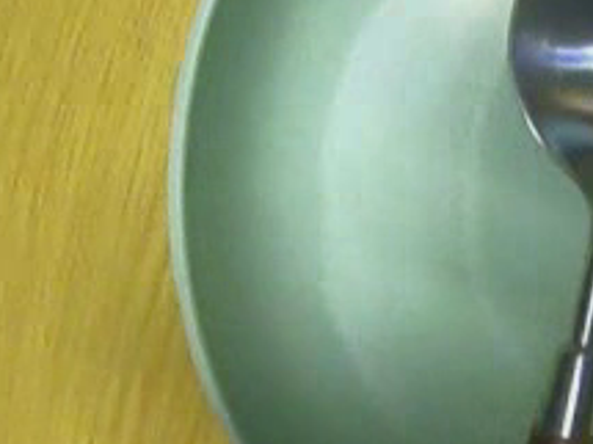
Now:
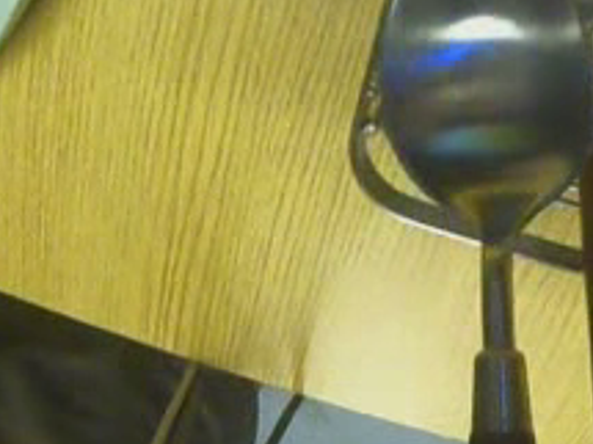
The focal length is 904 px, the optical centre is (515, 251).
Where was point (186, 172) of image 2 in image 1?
out of view
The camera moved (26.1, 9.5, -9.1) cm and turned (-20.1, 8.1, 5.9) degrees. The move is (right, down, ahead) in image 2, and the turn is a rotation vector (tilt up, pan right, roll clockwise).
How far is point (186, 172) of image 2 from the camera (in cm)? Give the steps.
Same point in image 1: out of view, so can't triangulate
Depth ≈ 30.0 cm
